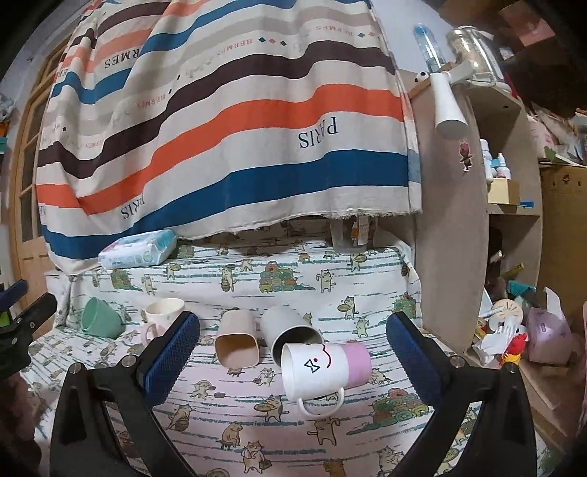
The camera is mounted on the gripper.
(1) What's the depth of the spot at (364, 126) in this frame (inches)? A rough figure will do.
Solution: The camera is separated from the spot at (364, 126) by 14 inches.
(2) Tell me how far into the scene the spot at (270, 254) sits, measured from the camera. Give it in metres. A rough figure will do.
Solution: From where the picture was taken, the spot at (270, 254) is about 0.49 metres away.
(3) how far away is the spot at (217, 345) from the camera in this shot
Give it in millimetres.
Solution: Looking through the camera, the spot at (217, 345) is about 326 millimetres away.
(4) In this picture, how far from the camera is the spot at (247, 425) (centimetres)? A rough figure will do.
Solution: From the viewpoint of this photo, the spot at (247, 425) is 20 centimetres away.
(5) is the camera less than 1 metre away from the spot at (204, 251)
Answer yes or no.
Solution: Yes.
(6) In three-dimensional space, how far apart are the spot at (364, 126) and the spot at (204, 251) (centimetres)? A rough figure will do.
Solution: The Euclidean distance from the spot at (364, 126) to the spot at (204, 251) measures 45 centimetres.
